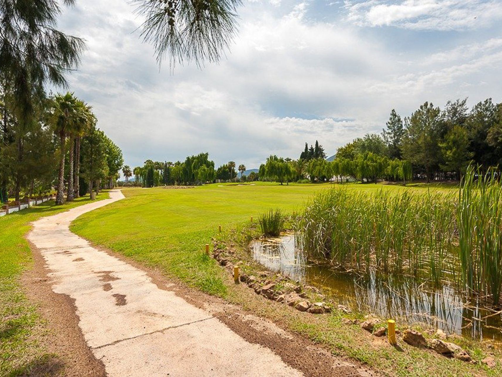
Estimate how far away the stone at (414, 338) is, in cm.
410.9
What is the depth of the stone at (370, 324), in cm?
463.3
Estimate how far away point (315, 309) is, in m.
5.281
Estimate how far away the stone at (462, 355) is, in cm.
377.1
